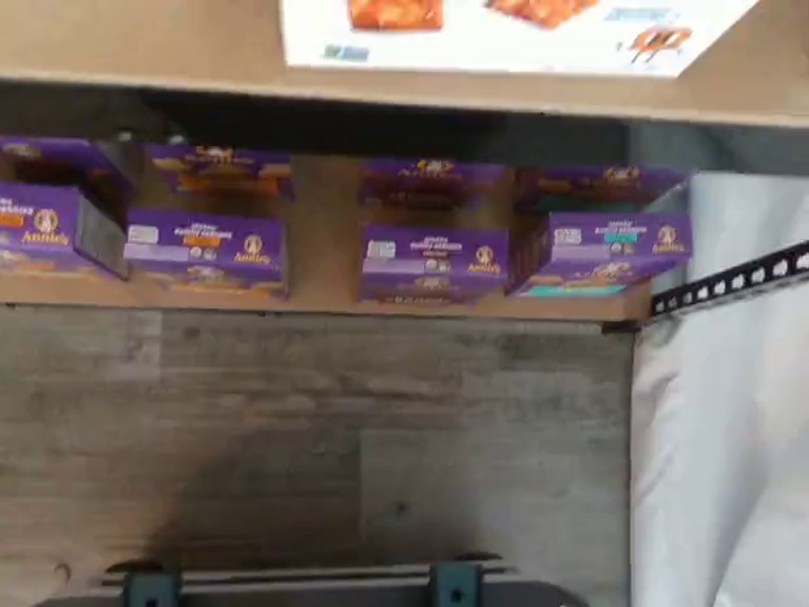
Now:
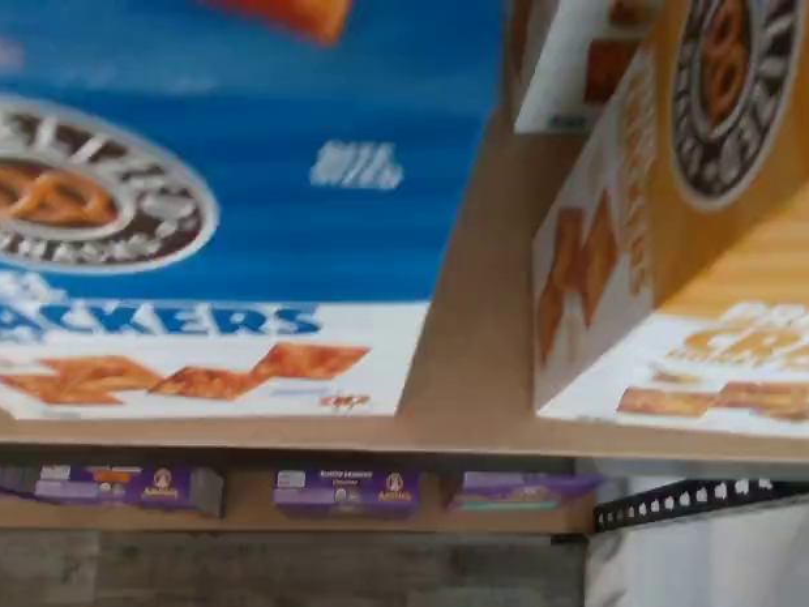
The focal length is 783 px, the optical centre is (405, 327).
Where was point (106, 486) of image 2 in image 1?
[197, 250]
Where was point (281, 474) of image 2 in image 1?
[371, 244]
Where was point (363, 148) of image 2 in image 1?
out of view
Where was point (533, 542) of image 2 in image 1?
[583, 331]
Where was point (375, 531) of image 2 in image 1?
[433, 318]
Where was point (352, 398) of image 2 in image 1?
[672, 35]
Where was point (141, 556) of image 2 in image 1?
[204, 337]
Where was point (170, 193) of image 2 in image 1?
out of view
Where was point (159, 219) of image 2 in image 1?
out of view
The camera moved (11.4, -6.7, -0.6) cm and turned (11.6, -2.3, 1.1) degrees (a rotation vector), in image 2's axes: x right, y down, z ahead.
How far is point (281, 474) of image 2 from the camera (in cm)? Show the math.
Match in image 1: (371, 244)
Lens distortion: small
With the camera's turn undone = (371, 244) rotated by (-11.6, 2.3, -1.1) degrees = (403, 403)
Disparity in x = 403 - 281 = 122 px
Pixels from centre = 403 - 405 = -2 px
Depth = (focal length × move right - pixels from centre × move ahead) / disparity = (783 × 11.4 - (-2) × (-0.6)) / 122 = (8926.2 - 1.2) / 122 = 8925 / 122 = 73.2 cm
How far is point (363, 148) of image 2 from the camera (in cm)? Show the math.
Match in image 1: out of view, so can't triangulate
Depth by eye ≈ 11.4 cm
